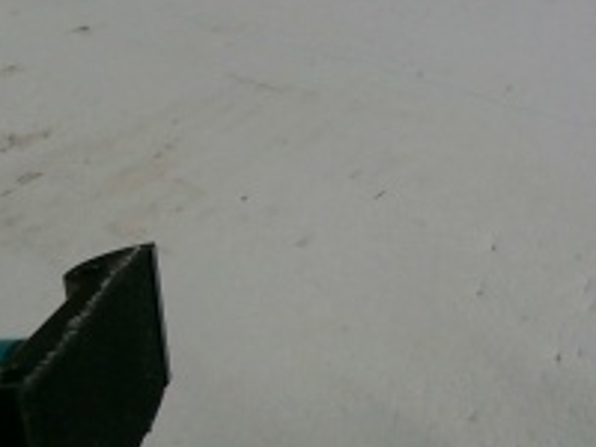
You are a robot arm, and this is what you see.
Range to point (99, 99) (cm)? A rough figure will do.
~29 cm.
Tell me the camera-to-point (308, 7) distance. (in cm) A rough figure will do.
~35 cm.
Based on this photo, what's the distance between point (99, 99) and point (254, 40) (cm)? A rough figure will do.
~8 cm.
